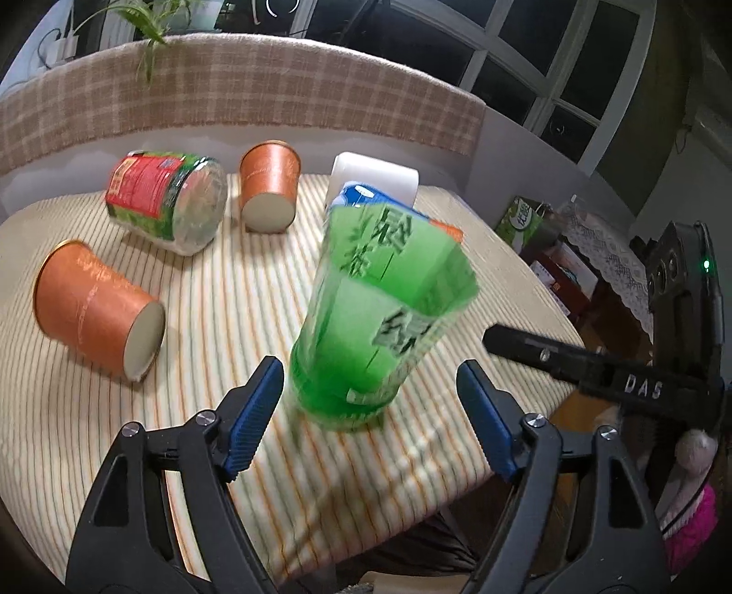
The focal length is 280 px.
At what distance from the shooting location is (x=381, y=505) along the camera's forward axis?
0.128m

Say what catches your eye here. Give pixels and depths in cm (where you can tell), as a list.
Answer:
- green cup (379, 311): 8.5 cm
- red-green clear cup (169, 201)

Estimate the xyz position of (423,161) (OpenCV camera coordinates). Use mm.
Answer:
(109, -247, 498)

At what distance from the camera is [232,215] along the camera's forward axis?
0.264m

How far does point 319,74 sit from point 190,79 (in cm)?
17.7

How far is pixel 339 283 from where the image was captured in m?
0.087

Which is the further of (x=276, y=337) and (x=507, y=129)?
(x=507, y=129)

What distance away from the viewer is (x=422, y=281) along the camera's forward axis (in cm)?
8.2

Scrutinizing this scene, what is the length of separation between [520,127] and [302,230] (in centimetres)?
57.6

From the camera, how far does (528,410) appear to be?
0.205 metres

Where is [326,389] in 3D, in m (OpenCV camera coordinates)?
(-0.018, 0.045, 0.119)

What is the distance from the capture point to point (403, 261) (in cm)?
8.3

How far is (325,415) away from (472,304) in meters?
0.207

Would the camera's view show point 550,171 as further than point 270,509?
Yes

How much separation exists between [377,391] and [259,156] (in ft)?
0.819

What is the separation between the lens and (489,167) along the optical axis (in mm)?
582

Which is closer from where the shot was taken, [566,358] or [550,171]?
[566,358]

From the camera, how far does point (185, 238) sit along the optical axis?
0.591 feet
